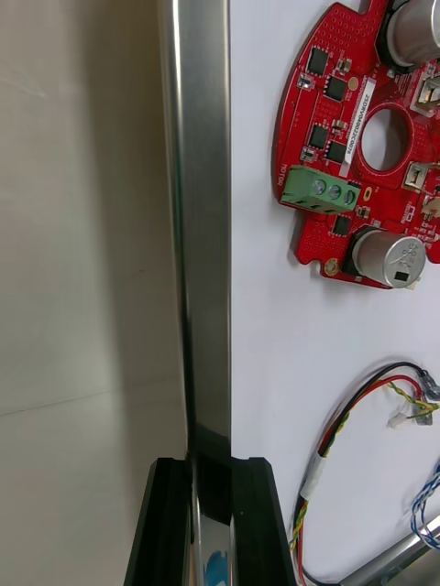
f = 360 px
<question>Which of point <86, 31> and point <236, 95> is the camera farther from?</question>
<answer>point <236, 95></answer>
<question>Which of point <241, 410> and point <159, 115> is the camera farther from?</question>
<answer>point <241, 410></answer>
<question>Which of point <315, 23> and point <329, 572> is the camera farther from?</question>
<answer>point <329, 572></answer>
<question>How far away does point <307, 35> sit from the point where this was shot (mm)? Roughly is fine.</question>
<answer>119 millimetres</answer>
